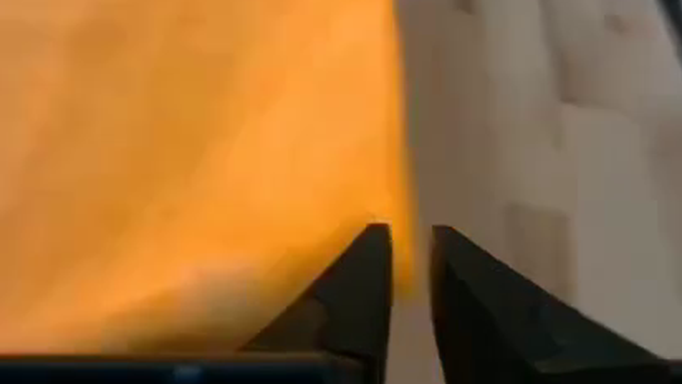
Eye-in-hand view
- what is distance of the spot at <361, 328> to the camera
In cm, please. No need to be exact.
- 6 centimeters
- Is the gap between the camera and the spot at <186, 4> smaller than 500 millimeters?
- Yes
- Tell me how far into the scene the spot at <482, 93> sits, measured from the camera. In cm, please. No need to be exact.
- 27 centimeters
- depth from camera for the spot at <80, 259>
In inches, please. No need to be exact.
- 8 inches
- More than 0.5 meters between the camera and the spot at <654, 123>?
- No
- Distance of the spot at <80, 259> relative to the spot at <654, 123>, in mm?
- 287 millimeters
